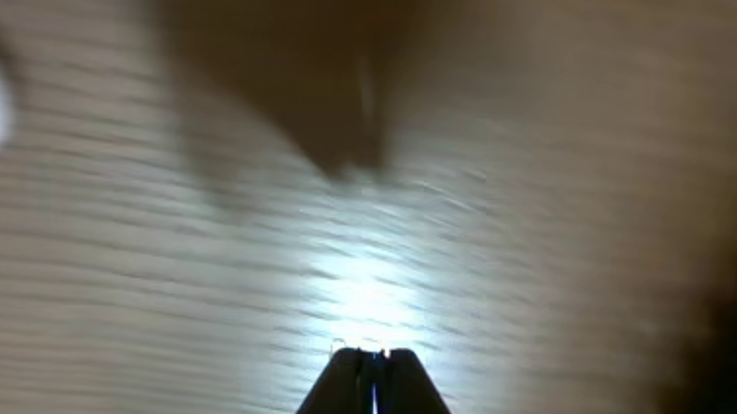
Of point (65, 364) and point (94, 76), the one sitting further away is point (65, 364).
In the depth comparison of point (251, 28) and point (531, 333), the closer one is point (251, 28).
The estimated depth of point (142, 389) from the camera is 135 millimetres.
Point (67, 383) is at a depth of 134 millimetres.
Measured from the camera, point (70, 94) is 105 millimetres away.
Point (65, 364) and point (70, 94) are 59 millimetres apart.
